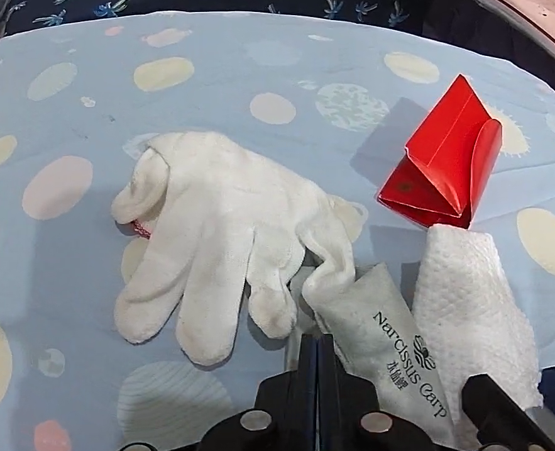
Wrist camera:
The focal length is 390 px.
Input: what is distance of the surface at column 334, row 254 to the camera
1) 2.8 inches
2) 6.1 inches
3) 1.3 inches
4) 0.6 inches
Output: 2
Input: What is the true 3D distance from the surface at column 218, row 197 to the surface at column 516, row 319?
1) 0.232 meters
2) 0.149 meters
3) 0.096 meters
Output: 2
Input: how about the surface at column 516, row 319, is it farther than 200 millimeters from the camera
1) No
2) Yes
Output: 1
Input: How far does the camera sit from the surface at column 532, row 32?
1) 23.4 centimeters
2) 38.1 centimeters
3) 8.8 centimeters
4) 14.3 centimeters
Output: 2
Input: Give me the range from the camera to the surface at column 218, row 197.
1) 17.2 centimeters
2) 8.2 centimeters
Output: 1
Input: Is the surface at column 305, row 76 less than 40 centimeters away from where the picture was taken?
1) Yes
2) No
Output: 1
